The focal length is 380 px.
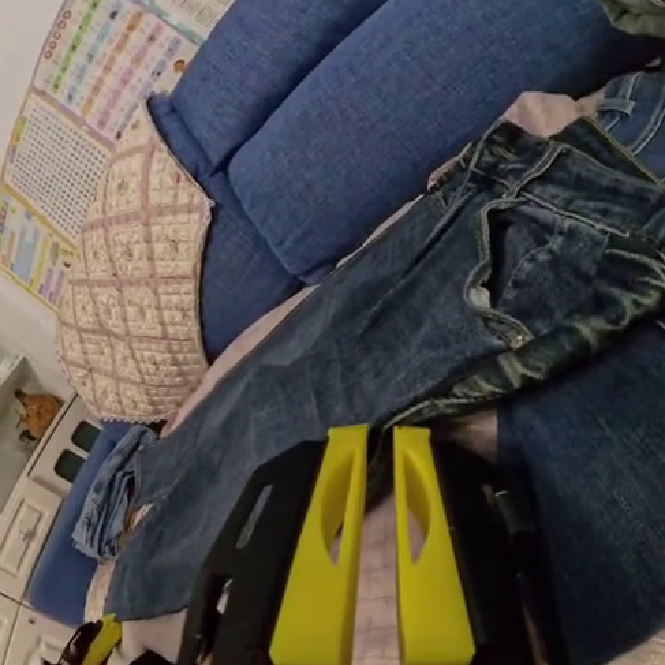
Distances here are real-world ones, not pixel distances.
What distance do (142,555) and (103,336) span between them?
36.28 inches

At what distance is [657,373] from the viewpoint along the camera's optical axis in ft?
0.622

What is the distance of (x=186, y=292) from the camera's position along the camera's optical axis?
1162 mm

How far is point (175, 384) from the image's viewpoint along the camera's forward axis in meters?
1.387

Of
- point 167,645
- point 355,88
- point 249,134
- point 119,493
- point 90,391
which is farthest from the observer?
point 90,391

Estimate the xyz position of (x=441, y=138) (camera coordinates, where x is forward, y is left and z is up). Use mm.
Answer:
(740, -205, 407)

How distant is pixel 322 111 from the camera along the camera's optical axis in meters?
0.812

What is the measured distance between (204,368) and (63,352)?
38.25 inches

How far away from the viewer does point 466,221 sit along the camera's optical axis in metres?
0.459

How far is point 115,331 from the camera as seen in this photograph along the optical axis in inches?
54.70

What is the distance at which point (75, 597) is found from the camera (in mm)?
1258

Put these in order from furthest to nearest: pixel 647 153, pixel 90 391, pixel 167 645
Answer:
pixel 90 391 → pixel 167 645 → pixel 647 153

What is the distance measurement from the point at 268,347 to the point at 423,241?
549 millimetres

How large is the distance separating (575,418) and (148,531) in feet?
3.610

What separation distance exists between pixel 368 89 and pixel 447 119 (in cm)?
17.5

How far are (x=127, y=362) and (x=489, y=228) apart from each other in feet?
4.676

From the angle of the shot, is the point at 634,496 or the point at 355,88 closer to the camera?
the point at 634,496

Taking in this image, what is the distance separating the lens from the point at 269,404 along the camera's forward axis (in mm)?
568

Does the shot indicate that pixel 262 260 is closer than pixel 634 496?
No

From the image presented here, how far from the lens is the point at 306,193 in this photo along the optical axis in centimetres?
89.0

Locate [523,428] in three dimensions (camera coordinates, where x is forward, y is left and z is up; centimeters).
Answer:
(26.9, -14.9, -7.0)

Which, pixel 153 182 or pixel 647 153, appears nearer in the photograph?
pixel 647 153

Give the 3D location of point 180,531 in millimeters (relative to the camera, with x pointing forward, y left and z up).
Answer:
(728, 344, -405)
